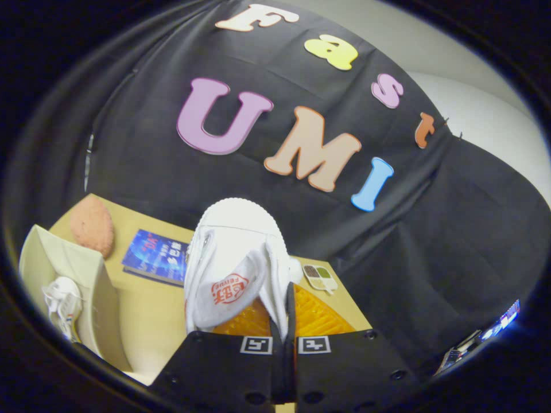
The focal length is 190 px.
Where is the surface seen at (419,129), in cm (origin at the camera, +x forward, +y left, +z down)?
(76.9, -83.1, -53.6)

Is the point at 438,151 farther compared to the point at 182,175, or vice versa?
the point at 438,151

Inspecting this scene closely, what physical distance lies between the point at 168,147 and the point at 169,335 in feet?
2.280

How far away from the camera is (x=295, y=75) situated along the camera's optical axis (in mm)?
563

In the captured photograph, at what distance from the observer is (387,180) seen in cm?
88.8

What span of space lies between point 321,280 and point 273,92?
888mm

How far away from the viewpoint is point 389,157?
0.821 meters

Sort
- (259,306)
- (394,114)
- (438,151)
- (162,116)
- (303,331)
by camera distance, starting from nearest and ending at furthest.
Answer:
(303,331)
(259,306)
(162,116)
(394,114)
(438,151)

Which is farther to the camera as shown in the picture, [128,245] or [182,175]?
[182,175]

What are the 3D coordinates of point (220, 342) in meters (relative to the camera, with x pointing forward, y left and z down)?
(0.059, 0.026, 0.068)

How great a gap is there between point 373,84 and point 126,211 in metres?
1.241

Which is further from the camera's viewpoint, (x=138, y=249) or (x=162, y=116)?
(x=162, y=116)

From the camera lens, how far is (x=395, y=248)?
0.984 metres

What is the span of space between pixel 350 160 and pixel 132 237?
0.933 meters

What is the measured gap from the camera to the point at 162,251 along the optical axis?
1.501 ft

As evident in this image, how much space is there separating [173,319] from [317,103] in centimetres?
93.4

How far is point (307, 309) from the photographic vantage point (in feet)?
0.331

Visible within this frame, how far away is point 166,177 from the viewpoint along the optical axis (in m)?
0.658

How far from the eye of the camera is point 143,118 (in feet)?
1.693

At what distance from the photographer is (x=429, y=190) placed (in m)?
0.922

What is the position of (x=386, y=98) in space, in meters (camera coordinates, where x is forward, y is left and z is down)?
(0.661, -0.535, -0.624)

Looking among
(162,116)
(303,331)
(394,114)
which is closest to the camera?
(303,331)

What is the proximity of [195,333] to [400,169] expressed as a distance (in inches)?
44.58
